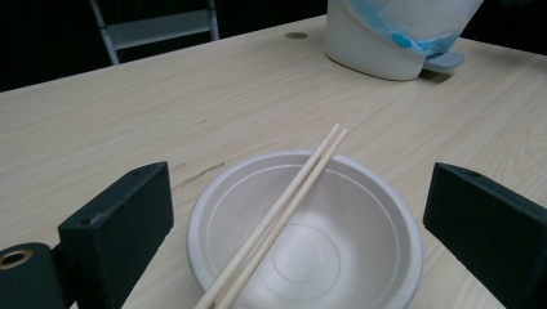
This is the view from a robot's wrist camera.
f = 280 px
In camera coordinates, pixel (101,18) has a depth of 67.2 inches.
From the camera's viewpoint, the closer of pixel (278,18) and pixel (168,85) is pixel (168,85).
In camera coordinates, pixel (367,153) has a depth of 11.2 inches.
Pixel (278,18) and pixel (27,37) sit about 65.8 inches from each other.
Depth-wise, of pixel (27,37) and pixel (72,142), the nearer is pixel (72,142).
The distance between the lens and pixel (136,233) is 2.8 inches.
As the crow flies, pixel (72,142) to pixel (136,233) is 11.6 inches.
